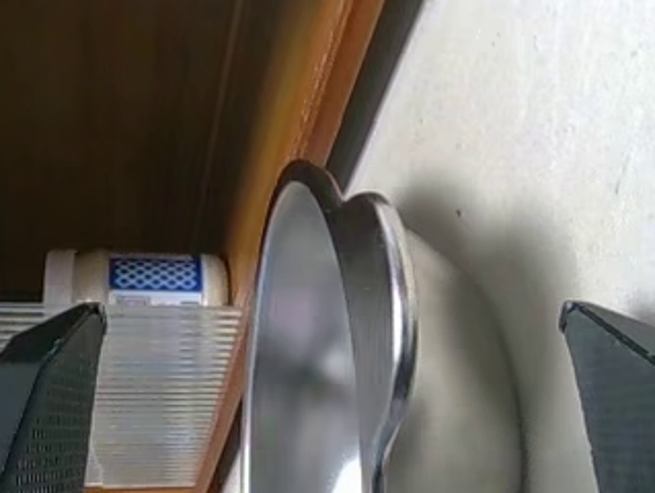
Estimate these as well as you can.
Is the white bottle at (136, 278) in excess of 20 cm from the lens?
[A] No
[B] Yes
B
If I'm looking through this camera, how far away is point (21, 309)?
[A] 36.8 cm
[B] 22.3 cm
A
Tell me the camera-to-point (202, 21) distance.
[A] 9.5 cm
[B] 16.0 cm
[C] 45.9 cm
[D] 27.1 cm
C
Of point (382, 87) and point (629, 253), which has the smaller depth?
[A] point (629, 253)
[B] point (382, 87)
A
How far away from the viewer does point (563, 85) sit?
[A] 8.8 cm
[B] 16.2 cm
B
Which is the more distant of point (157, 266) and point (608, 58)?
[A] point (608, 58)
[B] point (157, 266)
B
